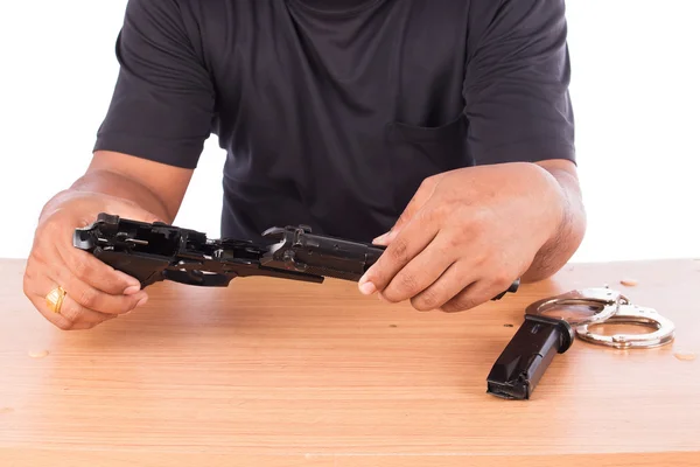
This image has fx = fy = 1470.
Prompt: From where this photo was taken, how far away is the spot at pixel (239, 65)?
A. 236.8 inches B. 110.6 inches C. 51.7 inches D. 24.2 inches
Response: C

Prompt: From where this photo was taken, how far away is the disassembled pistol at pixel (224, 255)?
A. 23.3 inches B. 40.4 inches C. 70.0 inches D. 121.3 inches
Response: B

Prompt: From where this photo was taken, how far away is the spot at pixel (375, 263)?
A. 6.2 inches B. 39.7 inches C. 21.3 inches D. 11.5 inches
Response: B

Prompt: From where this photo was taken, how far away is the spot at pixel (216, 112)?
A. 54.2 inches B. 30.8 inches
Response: A

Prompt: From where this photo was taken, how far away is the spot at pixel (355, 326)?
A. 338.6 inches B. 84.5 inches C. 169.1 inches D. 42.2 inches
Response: D

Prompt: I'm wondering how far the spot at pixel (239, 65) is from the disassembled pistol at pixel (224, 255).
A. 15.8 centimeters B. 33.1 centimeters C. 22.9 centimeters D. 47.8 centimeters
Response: B

